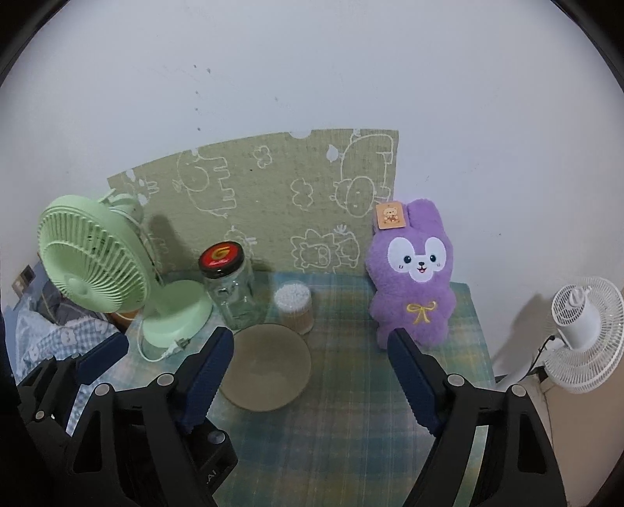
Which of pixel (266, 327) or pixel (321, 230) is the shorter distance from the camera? pixel (266, 327)
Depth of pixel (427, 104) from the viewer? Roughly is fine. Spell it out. two hundred forty-four millimetres
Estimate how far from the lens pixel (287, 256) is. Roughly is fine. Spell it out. four hundred fifty-four millimetres
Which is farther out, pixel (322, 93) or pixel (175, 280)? pixel (175, 280)
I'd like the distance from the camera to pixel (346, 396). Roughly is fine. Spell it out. two hundred ninety-two millimetres
